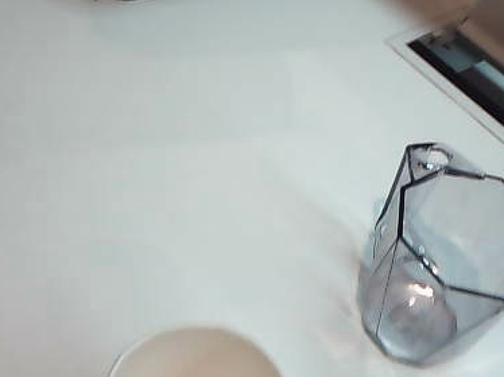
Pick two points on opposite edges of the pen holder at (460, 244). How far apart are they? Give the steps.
Actual span ≈ 11.3 cm
Opposite edges: (418, 362), (492, 176)
Apparent span = √((492 − 418)² + (362 − 176)²) = 200 px
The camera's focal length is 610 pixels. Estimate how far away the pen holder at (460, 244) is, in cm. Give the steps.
Depth = focal length × actual span / apparent span = 610 × 11.3 / 200 = 34.5 cm
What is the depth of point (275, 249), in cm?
39.2
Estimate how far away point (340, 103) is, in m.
0.489
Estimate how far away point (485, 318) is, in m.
0.295
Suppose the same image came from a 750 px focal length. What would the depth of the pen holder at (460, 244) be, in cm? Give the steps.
Depth = focal length × actual span / apparent span = 750 × 11.3 / 200 = 42.4 cm
